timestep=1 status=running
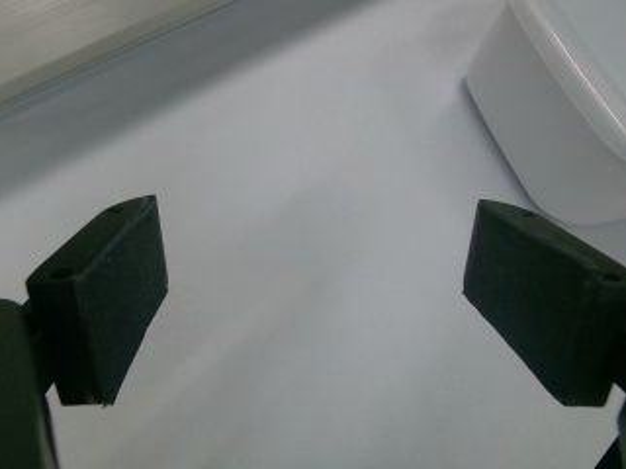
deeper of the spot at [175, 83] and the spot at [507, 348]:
spot at [175, 83]
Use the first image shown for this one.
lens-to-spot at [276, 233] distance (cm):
20.0
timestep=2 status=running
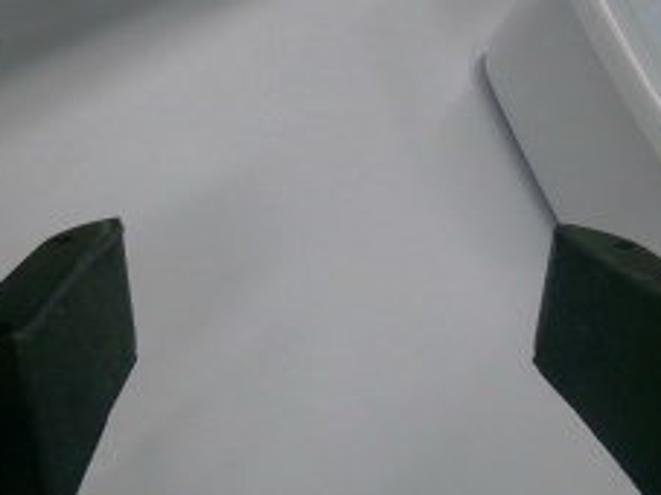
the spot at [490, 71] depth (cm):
26.5
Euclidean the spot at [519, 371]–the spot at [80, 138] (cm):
16.8
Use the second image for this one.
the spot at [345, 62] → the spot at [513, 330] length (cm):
12.2
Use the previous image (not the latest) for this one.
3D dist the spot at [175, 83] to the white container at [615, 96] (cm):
20.4
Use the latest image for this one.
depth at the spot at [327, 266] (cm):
21.3
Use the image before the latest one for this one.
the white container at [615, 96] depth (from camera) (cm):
17.7
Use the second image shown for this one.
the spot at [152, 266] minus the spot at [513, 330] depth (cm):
-3.9
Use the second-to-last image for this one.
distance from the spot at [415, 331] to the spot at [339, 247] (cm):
5.1
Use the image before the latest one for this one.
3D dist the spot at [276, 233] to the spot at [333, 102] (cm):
8.9
